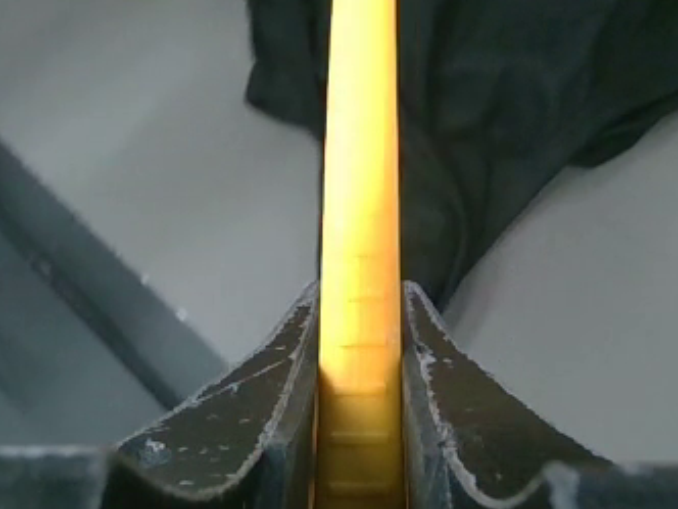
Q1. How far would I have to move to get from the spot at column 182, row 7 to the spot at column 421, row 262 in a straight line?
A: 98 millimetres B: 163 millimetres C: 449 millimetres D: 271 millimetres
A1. D

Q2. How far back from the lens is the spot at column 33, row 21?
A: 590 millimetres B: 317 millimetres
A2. A

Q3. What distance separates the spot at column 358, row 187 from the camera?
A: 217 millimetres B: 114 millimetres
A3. B

